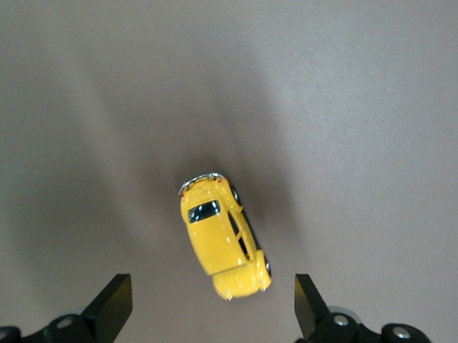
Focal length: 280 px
Query: Compute the distance along the gripper's forward axis from the finger tips to the car near column 220, row 237. Roughly is fine.
Result: 42 millimeters
Query: Up or down, and how much, to bring the fingers in line with the car near column 220, row 237 in the wrist camera picture? Roughly is fine.
Result: 12 millimeters up
